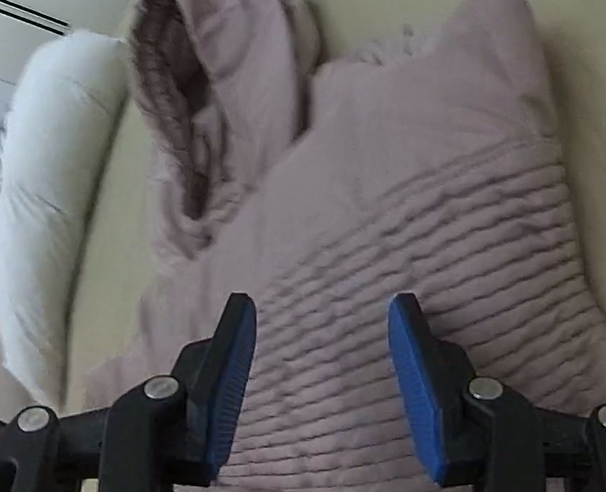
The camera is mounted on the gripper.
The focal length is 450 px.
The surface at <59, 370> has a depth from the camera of 89 cm.
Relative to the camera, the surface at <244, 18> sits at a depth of 32 cm.
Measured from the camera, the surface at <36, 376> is 85 cm away.
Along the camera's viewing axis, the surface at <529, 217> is 11 cm out.
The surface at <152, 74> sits 40 cm from the camera.
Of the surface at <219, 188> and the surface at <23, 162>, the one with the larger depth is the surface at <23, 162>.
